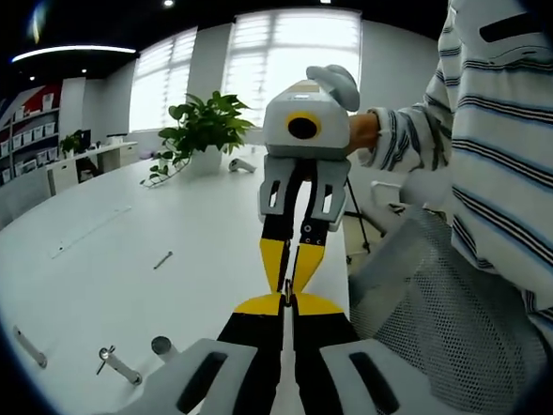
* **the point at (202,162) vs the point at (369,183) farther:** The point at (369,183)
* **the point at (299,192) vs the point at (321,118) farther:** The point at (299,192)
* **the point at (232,39) vs the point at (410,183) farther:** The point at (232,39)
